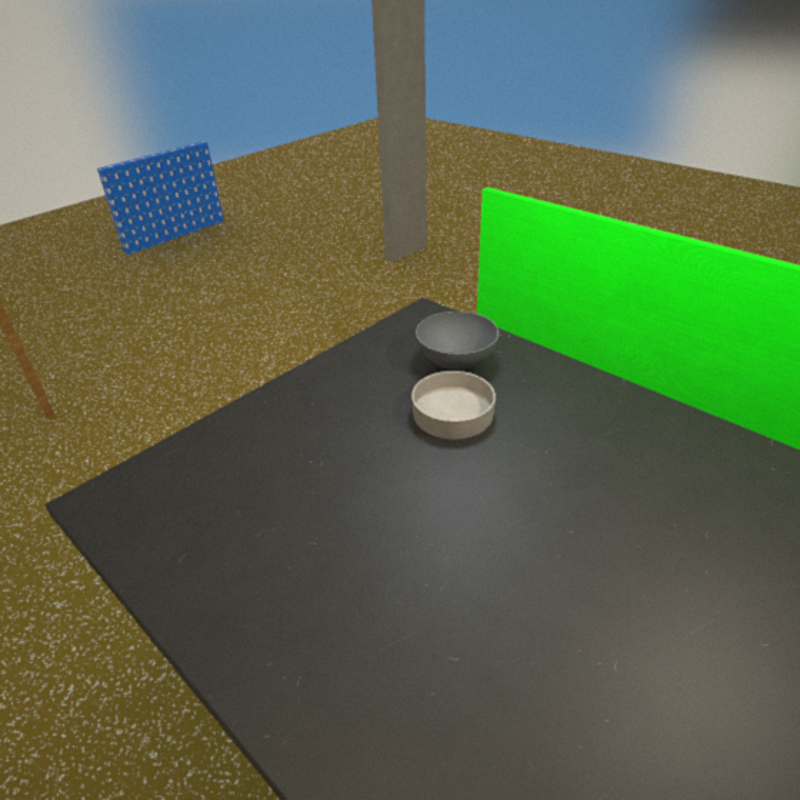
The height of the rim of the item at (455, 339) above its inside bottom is 2.6 in.
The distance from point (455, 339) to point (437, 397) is 7.1 in.
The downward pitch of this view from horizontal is 37°.
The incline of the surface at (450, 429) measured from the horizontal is 88°.
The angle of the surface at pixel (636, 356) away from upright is 0°.
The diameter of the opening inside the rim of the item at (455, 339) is 5.9 in.
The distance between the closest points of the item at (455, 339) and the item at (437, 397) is 0.7 in.
